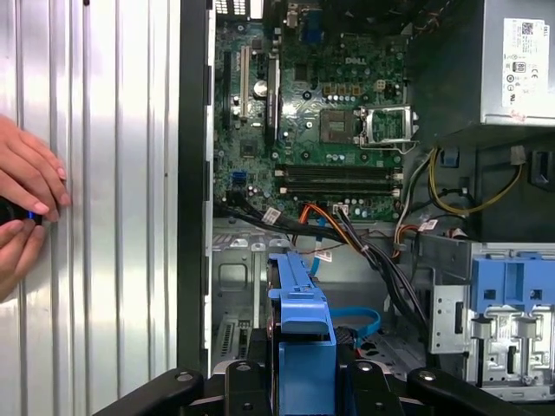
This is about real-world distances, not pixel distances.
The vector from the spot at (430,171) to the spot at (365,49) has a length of 17.4 cm.
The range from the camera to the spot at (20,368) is 43.2 cm.
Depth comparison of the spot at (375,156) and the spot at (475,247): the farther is the spot at (375,156).
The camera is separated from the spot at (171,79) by 43.6 cm.
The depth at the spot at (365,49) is 43.5 cm.
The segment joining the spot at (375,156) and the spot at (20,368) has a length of 52.6 cm.
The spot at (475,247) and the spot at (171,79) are 39.2 cm apart.
